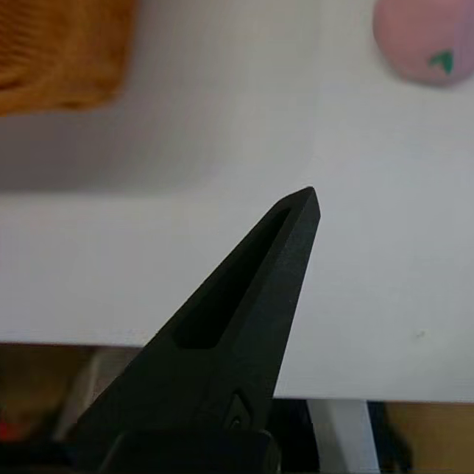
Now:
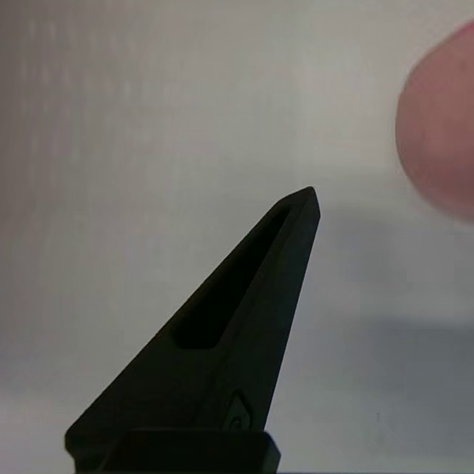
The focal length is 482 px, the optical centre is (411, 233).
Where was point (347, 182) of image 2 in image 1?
[302, 159]
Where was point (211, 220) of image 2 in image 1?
[217, 193]
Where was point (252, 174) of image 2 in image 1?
[243, 164]
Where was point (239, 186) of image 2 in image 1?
[235, 171]
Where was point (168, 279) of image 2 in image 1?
[187, 232]
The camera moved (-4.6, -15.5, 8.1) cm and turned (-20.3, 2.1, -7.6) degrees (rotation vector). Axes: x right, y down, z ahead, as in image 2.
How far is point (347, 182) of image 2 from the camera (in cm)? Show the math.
Same point in image 1: (302, 159)
Lens distortion: small
With the camera's turn undone = (302, 159) rotated by (20.3, -2.1, 7.6) degrees = (292, -54)
Disparity in y = -54 − 182 = -236 px
Pixels from centre = -54 − 233 = -287 px
Depth = (focal length × move down − pixels from centre × move ahead) ÷ disparity = (482 × (-15.5) − (-287) × 8.1) ÷ (-236) = (-7471 − (-2324.7)) ÷ (-236) = -5146.3 ÷ (-236) = 21.8 cm
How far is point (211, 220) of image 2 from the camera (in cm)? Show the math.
Same point in image 1: (217, 193)
Lens distortion: small
With the camera's turn undone = (217, 193) rotated by (20.3, -2.1, 7.6) degrees = (193, -26)
Disparity in y = -26 − 220 = -246 px
Pixels from centre = -26 − 233 = -259 px
Depth = (focal length × move down − pixels from centre × move ahead) ÷ disparity = (482 × (-15.5) − (-259) × 8.1) ÷ (-246) = (-7471 − (-2097.9)) ÷ (-246) = -5373.1 ÷ (-246) = 21.8 cm
